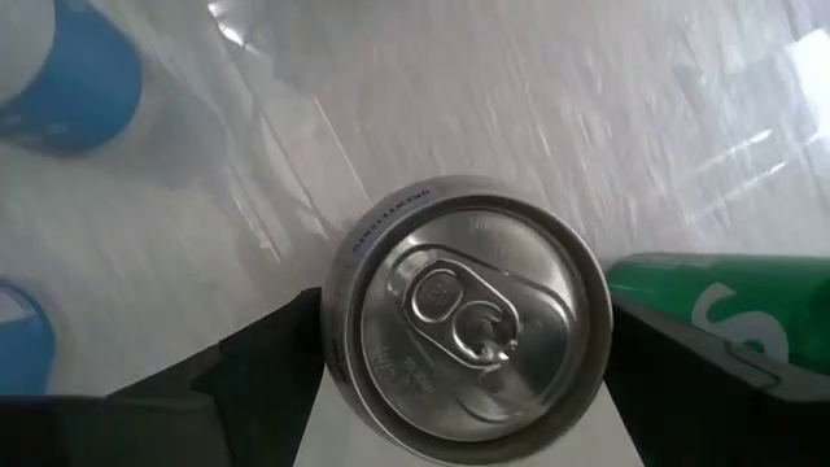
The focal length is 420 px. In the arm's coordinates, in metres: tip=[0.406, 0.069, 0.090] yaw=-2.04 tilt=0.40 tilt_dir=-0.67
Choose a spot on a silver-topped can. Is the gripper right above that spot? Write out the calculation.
Silver-topped can: at (475, 318)
Spot straight below the gripper: (465, 307)
Gap right in the image ~ -0.002 m
Gap up in the image ~ 0.001 m
Image right, in the arm's axes = (cos(yaw), sin(yaw)) = (cos(-2.04), sin(-2.04)) = (-0.452, -0.892)
Image up, in the arm's axes = (-sin(yaw), cos(yaw)) = (0.892, -0.452)
Move = gap right * image right + gap up * image up = -0.002 * (-0.452, -0.892) + 0.001 * (0.892, -0.452) = (0.002, 0.001) m
New position = tip + move = (0.406, 0.069) + (0.002, 0.001) = (0.408, 0.070) m
Distance to move = sqrt(0.002**2 + 0.001**2) = 0.002 m
Lined up (within 0.02 m)? 0.002 < 0.02, so yes
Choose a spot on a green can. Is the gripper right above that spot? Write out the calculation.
Green can: at (726, 311)
Spot straight below the gripper: (465, 307)
Gap right in the image ~ 0.088 m
Gap up in the image ~ -0.005 m
Image right, in the arm's axes = (cos(yaw), sin(yaw)) = (cos(-2.04), sin(-2.04)) = (-0.452, -0.892)
Image up, in the arm's axes = (-sin(yaw), cos(yaw)) = (0.892, -0.452)
Move = gap right * image right + gap up * image up = 0.088 * (-0.452, -0.892) + (-0.005) * (0.892, -0.452) = (-0.044, -0.076) m
New position = tip + move = (0.406, 0.069) + (-0.044, -0.076) = (0.362, -0.007) m
Distance to move = sqrt((-0.044)**2 + (-0.076)**2) = 0.088 m
Lined up (within 0.02 m)? 0.088 >= 0.02, so no
